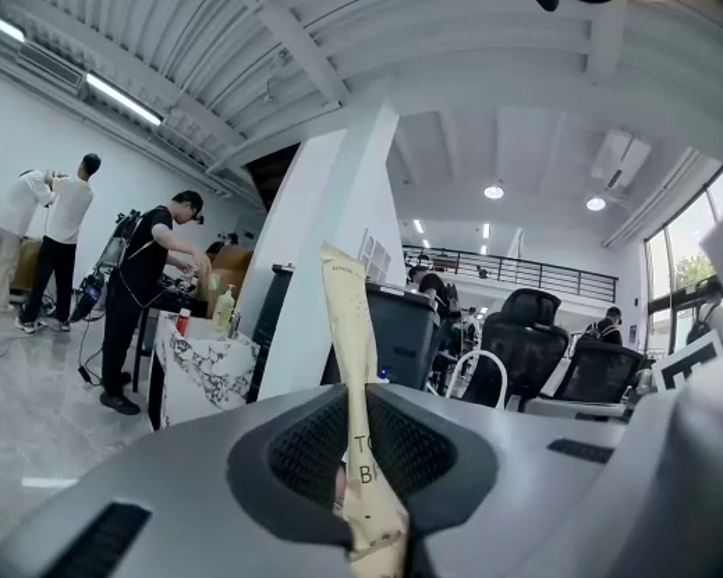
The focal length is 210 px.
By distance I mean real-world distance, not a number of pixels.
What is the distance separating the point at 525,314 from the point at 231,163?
3.79m

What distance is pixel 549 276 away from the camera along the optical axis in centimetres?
486.6

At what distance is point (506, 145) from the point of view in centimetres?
390.9

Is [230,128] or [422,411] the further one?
[230,128]

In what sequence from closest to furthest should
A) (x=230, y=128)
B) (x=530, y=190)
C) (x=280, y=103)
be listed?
(x=280, y=103), (x=230, y=128), (x=530, y=190)

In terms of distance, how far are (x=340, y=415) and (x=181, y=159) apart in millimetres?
4479

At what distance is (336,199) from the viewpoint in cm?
106.1

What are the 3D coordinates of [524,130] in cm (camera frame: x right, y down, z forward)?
(365.1, -349.6, 328.7)

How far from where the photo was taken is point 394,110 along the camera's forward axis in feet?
4.22

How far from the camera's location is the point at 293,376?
935mm

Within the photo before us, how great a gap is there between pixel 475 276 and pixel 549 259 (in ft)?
7.62

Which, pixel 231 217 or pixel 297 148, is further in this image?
pixel 231 217

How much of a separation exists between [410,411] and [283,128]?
252.1 centimetres

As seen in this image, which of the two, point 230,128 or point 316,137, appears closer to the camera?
point 316,137

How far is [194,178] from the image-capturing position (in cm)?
287.6

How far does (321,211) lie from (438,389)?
1.24 meters

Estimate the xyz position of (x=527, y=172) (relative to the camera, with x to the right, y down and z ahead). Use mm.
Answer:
(4416, -3069, 4296)

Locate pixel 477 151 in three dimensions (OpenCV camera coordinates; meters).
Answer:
(2.992, -3.524, 4.423)

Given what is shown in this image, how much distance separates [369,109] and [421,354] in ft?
5.28

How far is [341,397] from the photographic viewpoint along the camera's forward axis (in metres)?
0.10

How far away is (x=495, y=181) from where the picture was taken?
511.1 cm

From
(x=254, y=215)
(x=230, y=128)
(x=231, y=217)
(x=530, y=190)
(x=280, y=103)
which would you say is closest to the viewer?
(x=280, y=103)

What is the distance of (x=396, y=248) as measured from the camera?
3988 millimetres
